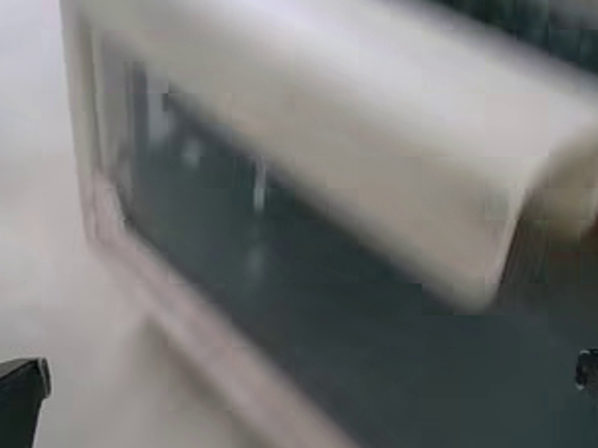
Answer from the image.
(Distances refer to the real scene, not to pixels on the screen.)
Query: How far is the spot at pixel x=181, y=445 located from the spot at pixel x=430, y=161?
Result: approximately 191 millimetres
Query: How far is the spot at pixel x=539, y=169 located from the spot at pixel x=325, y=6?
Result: approximately 50 millimetres
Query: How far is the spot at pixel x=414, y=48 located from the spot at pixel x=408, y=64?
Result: approximately 4 millimetres
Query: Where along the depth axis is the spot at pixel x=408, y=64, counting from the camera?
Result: approximately 115 millimetres
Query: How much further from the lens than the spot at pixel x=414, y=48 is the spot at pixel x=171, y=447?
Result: approximately 148 millimetres
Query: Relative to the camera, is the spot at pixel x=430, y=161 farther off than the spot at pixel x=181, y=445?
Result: no
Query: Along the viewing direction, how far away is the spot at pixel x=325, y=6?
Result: approximately 131 millimetres
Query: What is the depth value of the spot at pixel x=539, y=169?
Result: approximately 98 millimetres
